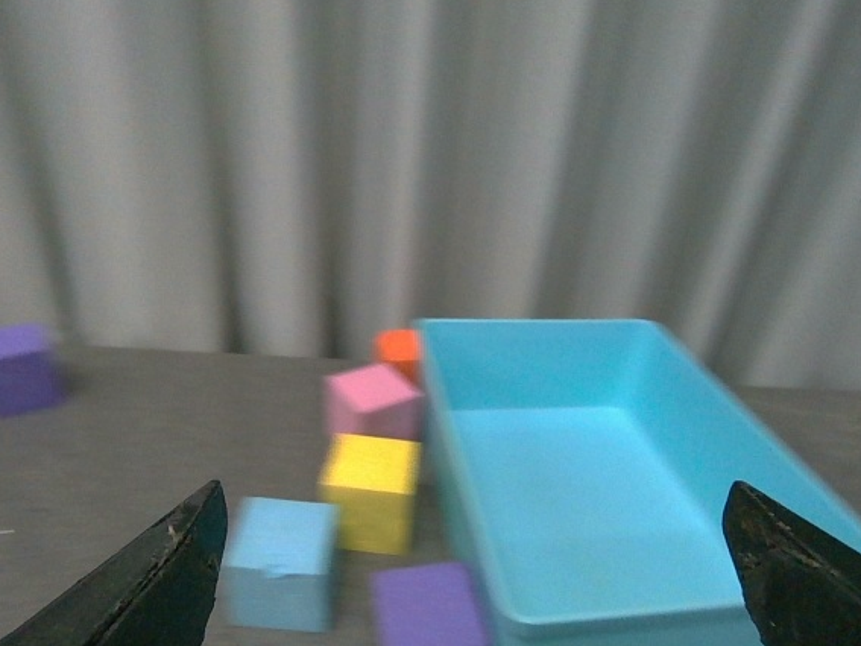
To point right at the blue block at (277, 570), I need to shift 9 cm left and 22 cm down.
The approach depth from the fingertips to the blue block at (277, 570) is about 17 cm.
Along where the gripper points, the separation between its tips and the yellow cube at (368, 476) is 25 cm.
From the hand's current position, the yellow cube at (368, 476) is to the left.
